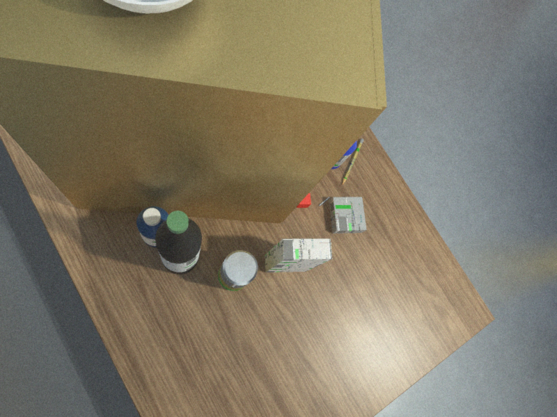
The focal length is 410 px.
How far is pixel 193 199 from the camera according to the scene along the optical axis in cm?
76.2

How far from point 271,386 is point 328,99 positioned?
2.033ft

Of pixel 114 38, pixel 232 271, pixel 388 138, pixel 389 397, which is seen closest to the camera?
pixel 114 38

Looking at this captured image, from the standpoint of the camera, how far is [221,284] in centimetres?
85.8

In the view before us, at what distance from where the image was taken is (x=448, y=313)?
37.44 inches

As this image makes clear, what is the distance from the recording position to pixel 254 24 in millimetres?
440

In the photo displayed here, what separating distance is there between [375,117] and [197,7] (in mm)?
228

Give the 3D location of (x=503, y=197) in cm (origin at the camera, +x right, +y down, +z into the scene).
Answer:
(106.3, -5.4, 192.5)

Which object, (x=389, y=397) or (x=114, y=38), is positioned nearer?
(x=114, y=38)

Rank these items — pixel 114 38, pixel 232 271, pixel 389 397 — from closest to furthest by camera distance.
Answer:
1. pixel 114 38
2. pixel 232 271
3. pixel 389 397

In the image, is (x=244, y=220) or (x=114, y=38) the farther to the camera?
(x=244, y=220)

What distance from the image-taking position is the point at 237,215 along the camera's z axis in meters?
0.863

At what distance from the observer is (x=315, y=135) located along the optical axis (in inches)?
19.90

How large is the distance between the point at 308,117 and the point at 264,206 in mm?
354

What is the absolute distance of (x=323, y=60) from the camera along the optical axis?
1.463 feet

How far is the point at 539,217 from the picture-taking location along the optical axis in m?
1.939

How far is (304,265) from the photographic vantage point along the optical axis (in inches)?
31.58

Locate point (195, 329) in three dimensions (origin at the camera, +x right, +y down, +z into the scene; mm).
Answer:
(-168, 246, 822)

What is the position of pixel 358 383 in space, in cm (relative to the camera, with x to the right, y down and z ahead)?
(17.0, 37.2, 86.1)

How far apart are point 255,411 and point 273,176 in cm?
48.0

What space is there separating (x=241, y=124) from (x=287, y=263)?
35.2cm

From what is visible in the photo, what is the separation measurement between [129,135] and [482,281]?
1710mm

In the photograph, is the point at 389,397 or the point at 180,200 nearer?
the point at 180,200
